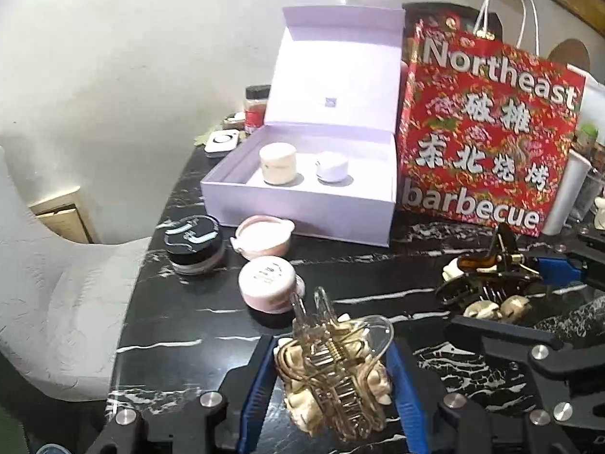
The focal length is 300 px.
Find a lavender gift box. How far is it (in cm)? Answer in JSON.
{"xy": [336, 77], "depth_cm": 44.1}
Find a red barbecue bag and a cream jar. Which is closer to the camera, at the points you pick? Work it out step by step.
Red barbecue bag: pixel (489, 113), depth ≈ 29.0 cm
Cream jar: pixel (277, 157), depth ≈ 38.6 cm
Compare the depths: 29.0 < 38.6
Answer: red barbecue bag
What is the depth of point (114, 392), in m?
0.185
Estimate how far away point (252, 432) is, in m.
0.073
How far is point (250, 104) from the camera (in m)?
0.497
